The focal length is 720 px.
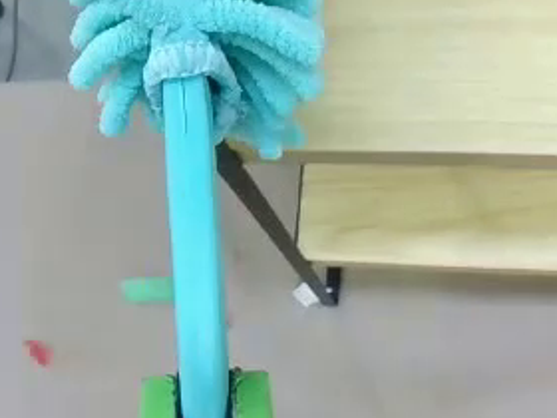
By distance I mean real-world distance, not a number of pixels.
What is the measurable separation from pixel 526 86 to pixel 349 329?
355 millimetres

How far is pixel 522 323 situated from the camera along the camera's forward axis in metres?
0.54

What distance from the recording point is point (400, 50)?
250 millimetres

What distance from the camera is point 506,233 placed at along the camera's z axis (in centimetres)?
40.3

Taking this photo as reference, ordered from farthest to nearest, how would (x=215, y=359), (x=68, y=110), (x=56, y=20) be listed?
1. (x=56, y=20)
2. (x=68, y=110)
3. (x=215, y=359)

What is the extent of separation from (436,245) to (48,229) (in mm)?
380

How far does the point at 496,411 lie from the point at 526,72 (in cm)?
35.8

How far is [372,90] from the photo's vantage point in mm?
248

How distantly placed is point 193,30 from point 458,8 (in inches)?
5.72

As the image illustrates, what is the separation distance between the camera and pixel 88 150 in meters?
0.66

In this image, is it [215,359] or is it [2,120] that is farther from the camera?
[2,120]

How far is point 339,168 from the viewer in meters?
0.43

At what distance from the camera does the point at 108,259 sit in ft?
2.04

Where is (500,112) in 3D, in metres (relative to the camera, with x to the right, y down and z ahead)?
(0.076, -0.032, 0.236)

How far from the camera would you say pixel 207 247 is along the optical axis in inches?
5.29

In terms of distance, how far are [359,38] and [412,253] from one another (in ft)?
0.60

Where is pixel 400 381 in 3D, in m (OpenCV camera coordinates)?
(0.097, 0.132, 0.545)

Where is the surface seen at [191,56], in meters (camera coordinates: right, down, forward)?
(-0.016, -0.029, 0.135)

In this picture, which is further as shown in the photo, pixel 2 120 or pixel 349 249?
pixel 2 120

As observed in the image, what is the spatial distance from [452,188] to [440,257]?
0.138 ft

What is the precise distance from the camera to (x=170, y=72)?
0.14 metres

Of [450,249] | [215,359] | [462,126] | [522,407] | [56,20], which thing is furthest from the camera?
[56,20]
